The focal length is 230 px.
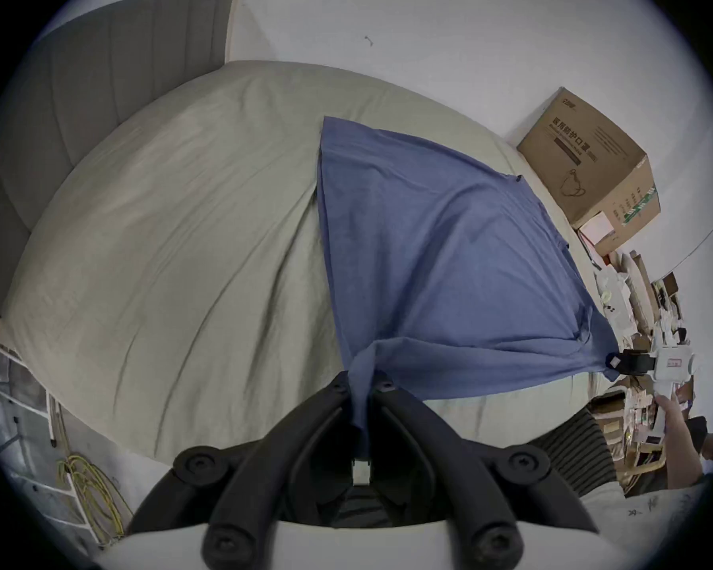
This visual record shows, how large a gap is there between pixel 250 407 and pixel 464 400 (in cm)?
19.3

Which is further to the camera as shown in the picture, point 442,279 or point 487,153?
point 487,153

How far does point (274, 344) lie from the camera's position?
0.165 meters

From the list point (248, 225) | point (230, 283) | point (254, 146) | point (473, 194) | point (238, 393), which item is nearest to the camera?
point (238, 393)

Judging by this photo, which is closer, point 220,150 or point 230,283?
point 230,283

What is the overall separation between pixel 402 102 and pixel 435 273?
663 mm

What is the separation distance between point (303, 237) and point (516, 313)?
28.1 cm

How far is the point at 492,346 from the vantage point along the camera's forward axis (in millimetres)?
214

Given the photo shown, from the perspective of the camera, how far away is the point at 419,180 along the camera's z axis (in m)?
0.312

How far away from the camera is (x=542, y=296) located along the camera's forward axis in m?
0.286

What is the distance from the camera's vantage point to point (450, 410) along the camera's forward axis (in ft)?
0.596

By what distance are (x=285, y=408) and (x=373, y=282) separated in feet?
0.432

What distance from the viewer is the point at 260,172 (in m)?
0.241

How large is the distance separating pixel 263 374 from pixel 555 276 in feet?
1.632

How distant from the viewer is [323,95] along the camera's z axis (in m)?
0.424

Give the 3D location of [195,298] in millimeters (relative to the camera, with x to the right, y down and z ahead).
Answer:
(-134, 12, 158)

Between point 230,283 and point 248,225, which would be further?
point 248,225

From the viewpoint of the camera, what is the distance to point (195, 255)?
0.568 feet

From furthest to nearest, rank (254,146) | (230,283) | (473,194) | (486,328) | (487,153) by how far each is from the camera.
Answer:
(487,153) > (473,194) > (254,146) > (486,328) > (230,283)

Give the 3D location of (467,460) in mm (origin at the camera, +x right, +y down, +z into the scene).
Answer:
(30, 49, 45)

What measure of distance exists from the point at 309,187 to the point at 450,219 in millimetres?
191

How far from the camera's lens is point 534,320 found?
25.7 cm

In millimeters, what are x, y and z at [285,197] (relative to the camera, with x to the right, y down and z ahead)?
(-80, -97, 232)
